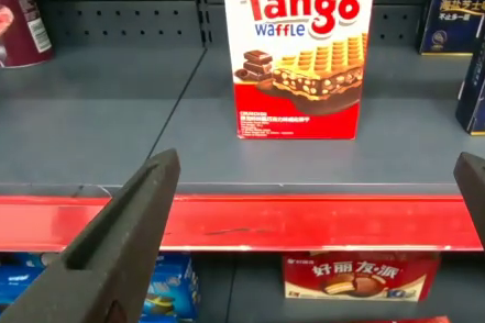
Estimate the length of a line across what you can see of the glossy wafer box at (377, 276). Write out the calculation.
Real size: about 24.2 cm
Endpoints: (284, 276), (433, 276)
Size in the image = 433 - 284 = 149 px
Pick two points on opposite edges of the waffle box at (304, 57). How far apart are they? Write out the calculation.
Real size: about 9.4 cm
Endpoints: (231, 57), (365, 57)
Size in the image = 365 - 231 = 134 px
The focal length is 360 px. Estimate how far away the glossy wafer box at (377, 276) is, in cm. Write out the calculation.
Distance = focal length * real size / size in the image = 360 * 24.2 / 149 = 58.5 cm
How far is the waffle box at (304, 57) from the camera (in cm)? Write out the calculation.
Distance = focal length * real size / size in the image = 360 * 9.4 / 134 = 25.3 cm
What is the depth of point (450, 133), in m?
0.299
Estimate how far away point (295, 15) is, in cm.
23.5
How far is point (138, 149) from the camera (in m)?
0.283
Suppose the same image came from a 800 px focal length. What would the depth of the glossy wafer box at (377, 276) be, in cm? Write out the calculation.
Distance = focal length * real size / size in the image = 800 * 24.2 / 149 = 129.9 cm
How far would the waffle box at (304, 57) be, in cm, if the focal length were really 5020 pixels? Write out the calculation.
Distance = focal length * real size / size in the image = 5020 * 9.4 / 134 = 352.1 cm
